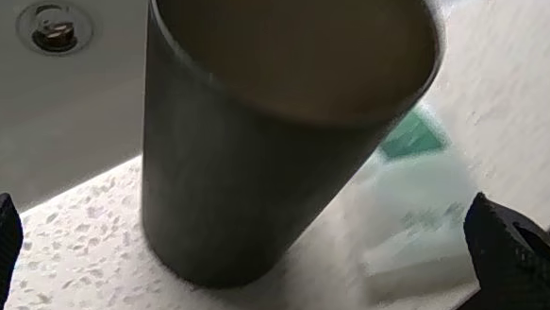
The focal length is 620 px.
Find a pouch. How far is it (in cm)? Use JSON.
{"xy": [421, 211], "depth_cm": 24.9}
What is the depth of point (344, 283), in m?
0.249
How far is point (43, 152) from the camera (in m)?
0.419
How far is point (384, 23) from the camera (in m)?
0.174
